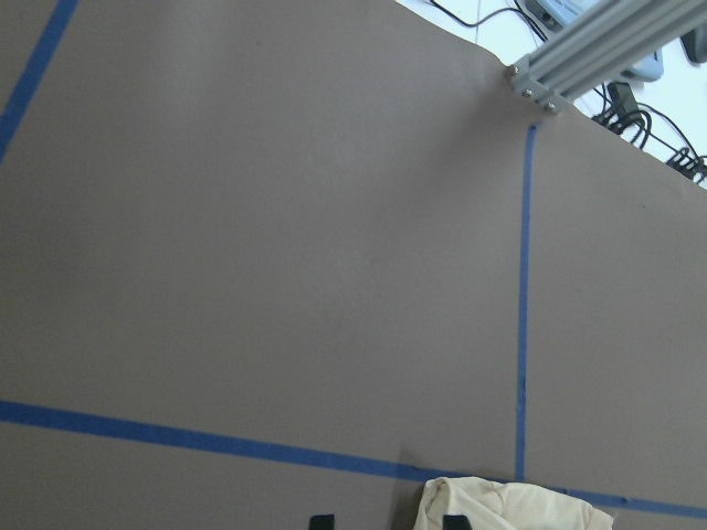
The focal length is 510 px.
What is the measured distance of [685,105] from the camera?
88.6cm

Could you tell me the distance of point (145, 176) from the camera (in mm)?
313

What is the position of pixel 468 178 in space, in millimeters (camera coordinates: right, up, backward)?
(101, 79, -453)

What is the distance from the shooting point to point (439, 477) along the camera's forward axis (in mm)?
364

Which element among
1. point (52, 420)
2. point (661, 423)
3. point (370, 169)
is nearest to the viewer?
point (52, 420)

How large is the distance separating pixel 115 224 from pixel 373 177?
19.0 cm

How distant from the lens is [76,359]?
27.2 centimetres

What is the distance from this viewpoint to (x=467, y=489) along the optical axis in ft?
1.224

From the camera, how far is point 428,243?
1.354 feet

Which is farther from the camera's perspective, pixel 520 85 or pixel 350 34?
pixel 520 85

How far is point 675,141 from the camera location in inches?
32.41

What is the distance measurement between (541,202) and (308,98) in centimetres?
25.1

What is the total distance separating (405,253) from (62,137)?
24.1 centimetres

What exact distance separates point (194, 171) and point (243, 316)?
3.85 inches

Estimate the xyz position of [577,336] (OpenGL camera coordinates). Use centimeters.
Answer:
(20.7, -6.3, -47.6)

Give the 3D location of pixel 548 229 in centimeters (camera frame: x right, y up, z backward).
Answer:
(18.6, 3.7, -49.3)

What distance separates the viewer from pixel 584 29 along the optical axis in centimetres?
45.3

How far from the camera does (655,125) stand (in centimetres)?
80.7

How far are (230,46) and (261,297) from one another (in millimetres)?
181

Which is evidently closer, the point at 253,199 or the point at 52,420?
the point at 52,420

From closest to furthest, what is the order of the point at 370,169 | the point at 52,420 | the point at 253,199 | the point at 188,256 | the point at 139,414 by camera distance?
the point at 52,420, the point at 139,414, the point at 188,256, the point at 253,199, the point at 370,169

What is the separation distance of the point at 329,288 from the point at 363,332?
0.130 feet

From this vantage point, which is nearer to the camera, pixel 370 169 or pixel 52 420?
pixel 52 420
